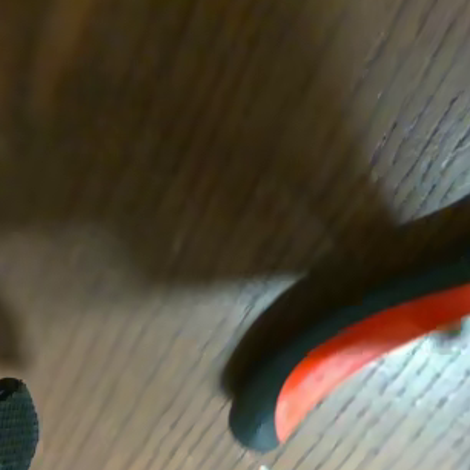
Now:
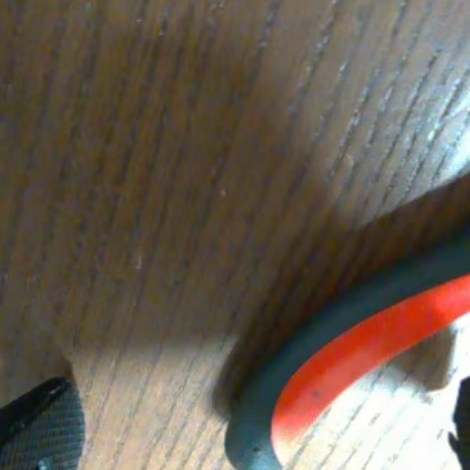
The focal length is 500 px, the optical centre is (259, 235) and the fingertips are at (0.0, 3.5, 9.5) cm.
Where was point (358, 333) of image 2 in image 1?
[364, 326]
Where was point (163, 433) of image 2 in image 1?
[170, 407]
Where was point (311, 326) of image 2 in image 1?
[319, 320]
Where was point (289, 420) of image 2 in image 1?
[292, 400]
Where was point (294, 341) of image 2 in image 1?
[302, 333]
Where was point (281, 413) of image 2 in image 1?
[286, 395]
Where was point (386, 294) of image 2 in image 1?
[392, 294]
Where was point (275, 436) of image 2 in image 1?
[278, 415]
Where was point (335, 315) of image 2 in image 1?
[344, 311]
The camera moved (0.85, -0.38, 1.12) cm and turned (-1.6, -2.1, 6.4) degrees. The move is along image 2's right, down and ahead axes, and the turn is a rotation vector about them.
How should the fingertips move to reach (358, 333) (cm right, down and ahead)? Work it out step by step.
In image 1: (364, 326)
Lens distortion: small
Without the rotation = (364, 326) rotated by (1.6, 2.1, -6.4) degrees = (392, 299)
Disparity in x = 392 − 358 = 34 px
Pixels from centre = 392 − 259 = 133 px
Depth = (focal length × move right − pixels from centre × move ahead) / disparity = (500 × 0.85 − 133 × 1.12) / 34 = (425 − 148.96) / 34 = 276.04 / 34 = 8.1 cm
Right of the camera = (x − centre x) × depth / focal length = (358 − 259) × 8.1 / 500 = 1.6 cm
Down from the camera = (y − centre y) × depth / focal length = (333 − 235) × 8.1 / 500 = 1.6 cm
Offset = (right, down, depth) − fingertips = (1.6, 1.6, 8.1) − (0.0, 3.5, 9.5) = (1.6, -1.9, -1.4) cm
Would closing now pinch that exact spot? no
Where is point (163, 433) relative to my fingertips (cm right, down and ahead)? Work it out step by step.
In image 1: (170, 407)
Lens distortion: small
Without the rotation = (170, 407) rotated by (1.6, 2.1, -6.4) degrees = (208, 398)
Disparity in x = 208 − 163 = 45 px
Pixels from centre = 208 − 259 = -51 px
Depth = (focal length × move right − pixels from centre × move ahead) / disparity = (500 × 0.85 − (-51) × 1.12) / 45 = (425 − (-57.12)) / 45 = 482.12 / 45 = 10.7 cm
Right of the camera = (x − centre x) × depth / focal length = (163 − 259) × 10.7 / 500 = -2.1 cm
Down from the camera = (y − centre y) × depth / focal length = (433 − 235) × 10.7 / 500 = 4.2 cm
Offset = (right, down, depth) − fingertips = (-2.1, 4.2, 10.7) − (0.0, 3.5, 9.5) = (-2.1, 0.7, 1.2) cm
Would closing now pinch that exact spot? maybe
